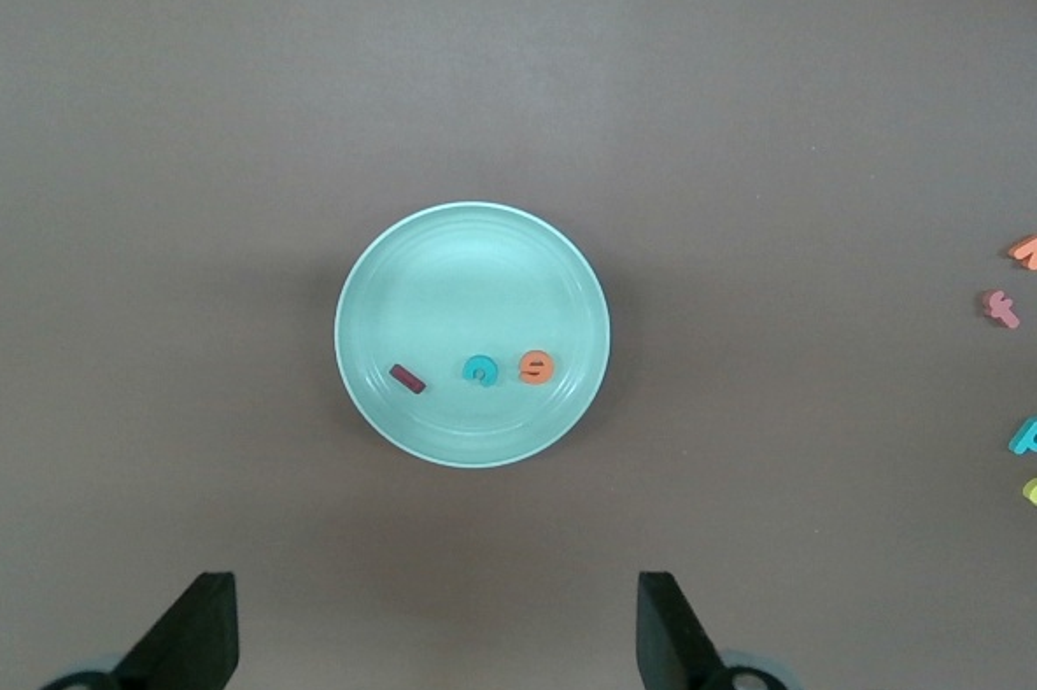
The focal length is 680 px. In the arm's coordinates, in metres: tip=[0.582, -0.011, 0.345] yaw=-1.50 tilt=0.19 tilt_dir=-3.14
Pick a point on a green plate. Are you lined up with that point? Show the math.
Green plate: at (466, 279)
Where the gripper would land: (472, 284)
Error right in the picture ≈ -0.005 m
Error up in the picture ≈ 0.004 m
Picture right, in the arm's axes = (cos(yaw), sin(yaw)) = (cos(-1.50), sin(-1.50)) = (0.071, -0.997)
Picture up, in the arm's axes = (-sin(yaw), cos(yaw)) = (0.997, 0.071)
Move = error right × picture right + error up × picture up = -0.005 × (0.071, -0.997) + 0.004 × (0.997, 0.071) = (0.004, 0.005) m
Goal = tip + move = (0.582, -0.011) + (0.004, 0.005) = (0.586, -0.006) m
Length of the move = √(0.004² + 0.005²) = 0.006 m
Lined up (within 0.02 m)? 0.006 < 0.02, so yes
